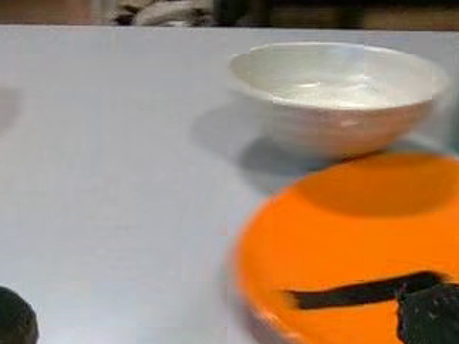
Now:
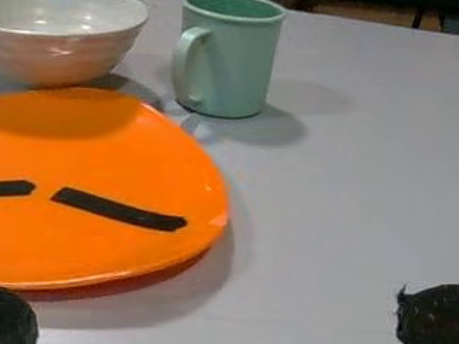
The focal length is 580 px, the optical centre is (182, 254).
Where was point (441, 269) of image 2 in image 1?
out of view
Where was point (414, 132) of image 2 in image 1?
out of view
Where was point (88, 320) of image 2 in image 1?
out of view
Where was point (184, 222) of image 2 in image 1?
out of view
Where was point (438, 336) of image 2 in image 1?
on the gripper
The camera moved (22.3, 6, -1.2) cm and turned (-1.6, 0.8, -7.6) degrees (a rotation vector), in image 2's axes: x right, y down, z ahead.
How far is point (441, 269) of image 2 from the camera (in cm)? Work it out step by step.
Same point in image 1: out of view, so can't triangulate
Depth ≈ 31.8 cm
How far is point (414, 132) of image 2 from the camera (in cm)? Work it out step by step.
Same point in image 1: out of view, so can't triangulate
Depth ≈ 46.5 cm
